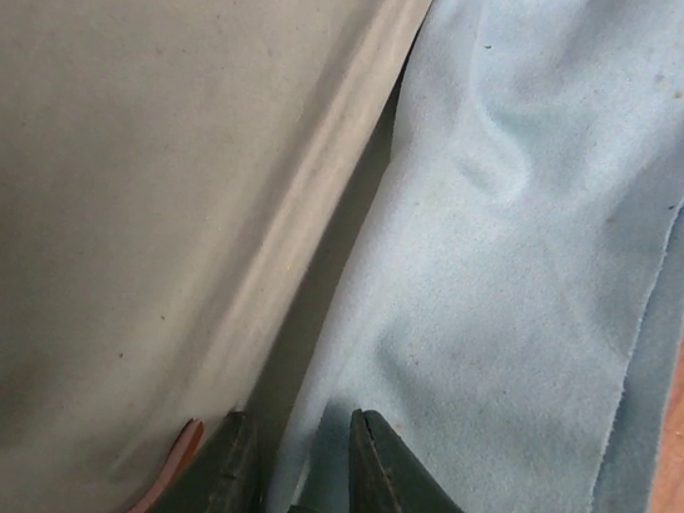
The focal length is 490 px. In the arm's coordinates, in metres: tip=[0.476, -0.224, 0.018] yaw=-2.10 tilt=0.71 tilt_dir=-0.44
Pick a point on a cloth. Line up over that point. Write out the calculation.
Cloth: at (491, 321)
Where the gripper would land: (303, 443)
Error right in the image ≈ 0.038 m
Error up in the image ≈ 0.022 m
Image right, in the arm's axes = (cos(yaw), sin(yaw)) = (cos(-2.10), sin(-2.10)) = (-0.505, -0.863)
Image up, in the arm's axes = (-sin(yaw), cos(yaw)) = (0.863, -0.505)
Move = error right × image right + error up × image up = 0.038 × (-0.505, -0.863) + 0.022 × (0.863, -0.505) = (0.000, -0.044) m
Goal = tip + move = (0.476, -0.224) + (0.000, -0.044) = (0.476, -0.268) m
Distance to move = √(0.000² + (-0.044)²) = 0.044 m
Lined up to begin with (within 0.02 m)? 0.044 ≥ 0.02, so no
